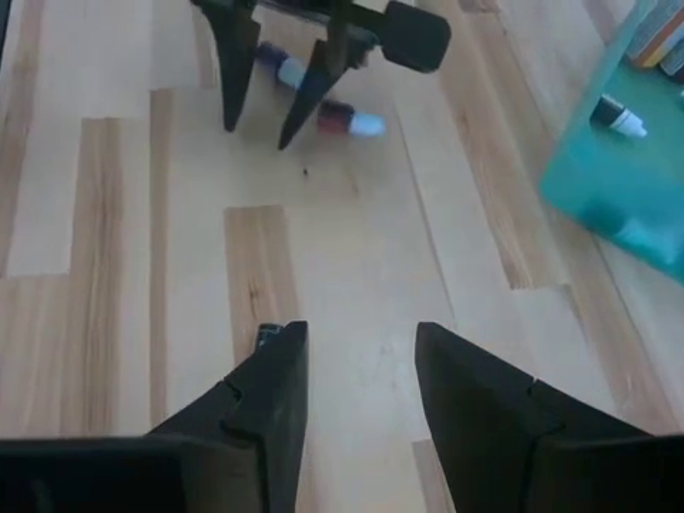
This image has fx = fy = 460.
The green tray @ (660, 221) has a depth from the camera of 30.0 centimetres.
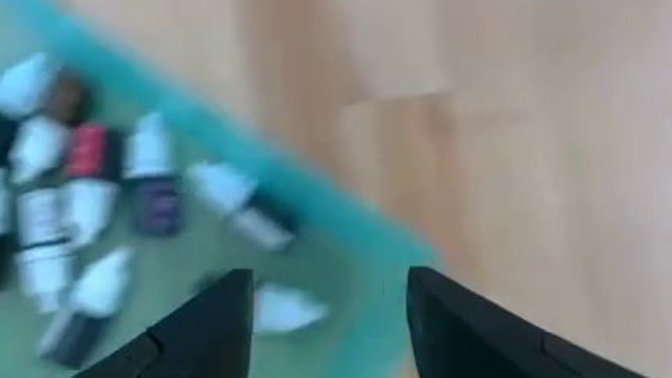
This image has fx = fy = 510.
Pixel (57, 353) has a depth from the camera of 17.9 centimetres.
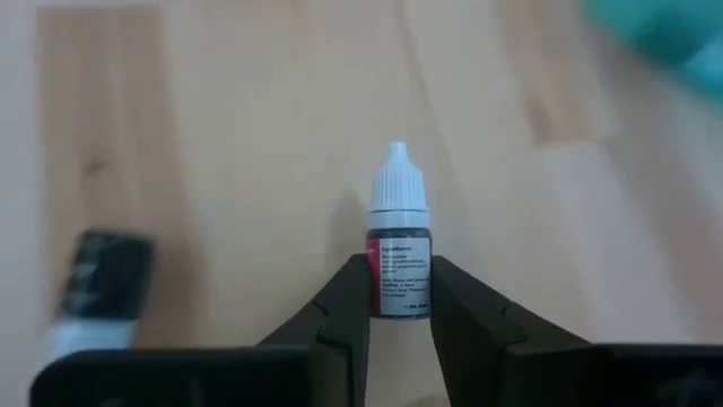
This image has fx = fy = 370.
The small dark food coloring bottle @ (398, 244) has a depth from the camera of 9.6 centimetres.
